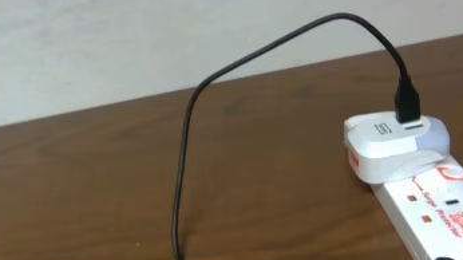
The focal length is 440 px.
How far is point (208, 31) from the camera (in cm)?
57.9
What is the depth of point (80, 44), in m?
0.589
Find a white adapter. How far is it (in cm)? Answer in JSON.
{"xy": [396, 149], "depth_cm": 31.5}
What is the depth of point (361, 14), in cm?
56.5
